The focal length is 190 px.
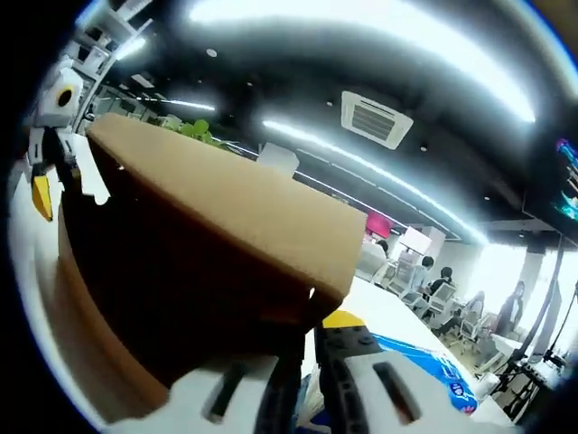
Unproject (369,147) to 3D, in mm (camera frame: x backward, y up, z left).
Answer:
(-3064, 1288, -1167)

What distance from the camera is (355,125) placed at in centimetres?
257.5

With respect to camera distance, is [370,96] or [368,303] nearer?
[368,303]

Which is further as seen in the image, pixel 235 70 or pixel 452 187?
pixel 452 187

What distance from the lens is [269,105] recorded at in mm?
3091

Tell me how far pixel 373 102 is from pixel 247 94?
240.4cm

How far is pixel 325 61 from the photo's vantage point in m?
1.646

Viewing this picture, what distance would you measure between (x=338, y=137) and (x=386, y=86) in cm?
166.8

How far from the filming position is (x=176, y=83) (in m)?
2.878

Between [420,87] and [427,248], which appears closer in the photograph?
[420,87]

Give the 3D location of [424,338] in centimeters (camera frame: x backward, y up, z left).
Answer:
(-46.5, -40.9, -41.9)

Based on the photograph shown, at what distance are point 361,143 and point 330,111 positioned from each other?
2.698 ft

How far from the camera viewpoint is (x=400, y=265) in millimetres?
2968

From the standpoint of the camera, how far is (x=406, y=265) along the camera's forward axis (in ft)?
9.219

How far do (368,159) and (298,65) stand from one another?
2.226 m

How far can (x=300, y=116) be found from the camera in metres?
3.103

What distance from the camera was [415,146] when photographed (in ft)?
7.634

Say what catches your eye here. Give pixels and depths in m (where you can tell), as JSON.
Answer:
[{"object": "blue-and-white packet", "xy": [424, 366]}, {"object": "air vent", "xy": [375, 117], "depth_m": 2.159}, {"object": "lid", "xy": [235, 203]}]
